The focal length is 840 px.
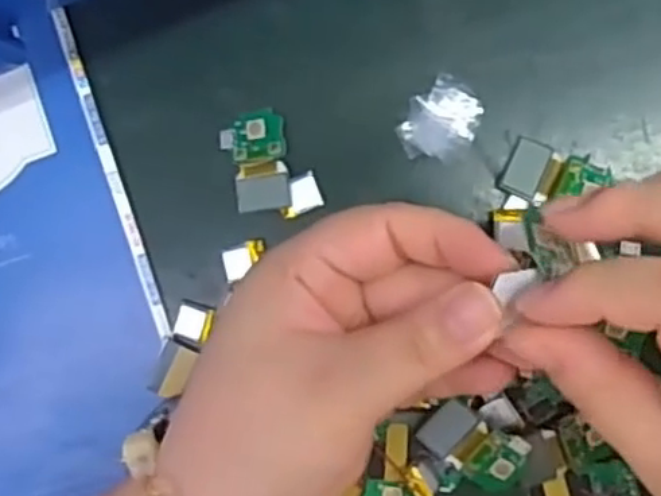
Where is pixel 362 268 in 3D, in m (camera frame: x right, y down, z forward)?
(0.010, 0.006, 0.258)

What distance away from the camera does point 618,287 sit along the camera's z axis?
0.21 meters

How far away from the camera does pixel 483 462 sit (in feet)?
1.02

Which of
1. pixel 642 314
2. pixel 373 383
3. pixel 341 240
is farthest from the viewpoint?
pixel 341 240

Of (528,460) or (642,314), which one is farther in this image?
(528,460)

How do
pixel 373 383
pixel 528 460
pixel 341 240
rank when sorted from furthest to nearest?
1. pixel 528 460
2. pixel 341 240
3. pixel 373 383

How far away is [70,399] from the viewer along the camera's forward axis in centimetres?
34.4

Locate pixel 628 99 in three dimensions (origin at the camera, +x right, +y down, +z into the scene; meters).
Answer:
(0.112, -0.056, 0.320)

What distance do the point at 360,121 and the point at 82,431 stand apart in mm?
170

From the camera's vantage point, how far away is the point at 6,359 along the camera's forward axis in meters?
0.35

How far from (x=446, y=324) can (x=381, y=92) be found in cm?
12.7

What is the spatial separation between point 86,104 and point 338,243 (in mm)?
139

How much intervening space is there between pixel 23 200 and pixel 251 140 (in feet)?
0.32

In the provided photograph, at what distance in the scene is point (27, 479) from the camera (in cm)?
34.5

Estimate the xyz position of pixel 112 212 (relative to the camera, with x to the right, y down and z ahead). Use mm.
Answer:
(-88, -14, 334)

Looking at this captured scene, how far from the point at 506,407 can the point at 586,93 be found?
0.398 ft

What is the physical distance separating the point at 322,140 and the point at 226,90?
45mm

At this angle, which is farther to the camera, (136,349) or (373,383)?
(136,349)

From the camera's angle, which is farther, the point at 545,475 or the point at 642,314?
the point at 545,475

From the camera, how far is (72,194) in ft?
1.10

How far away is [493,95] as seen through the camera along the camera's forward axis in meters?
0.32

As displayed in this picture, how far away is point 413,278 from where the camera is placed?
26.1 centimetres

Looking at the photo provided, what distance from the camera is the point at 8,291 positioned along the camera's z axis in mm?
344
